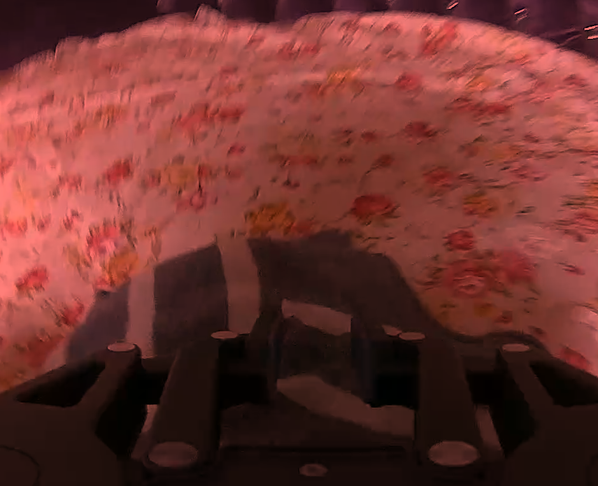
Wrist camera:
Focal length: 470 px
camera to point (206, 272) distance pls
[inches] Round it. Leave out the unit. 8
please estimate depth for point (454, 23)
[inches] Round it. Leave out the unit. 21
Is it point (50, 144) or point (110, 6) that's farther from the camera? point (110, 6)
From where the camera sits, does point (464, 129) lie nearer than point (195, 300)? No.
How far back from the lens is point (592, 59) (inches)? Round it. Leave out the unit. 17
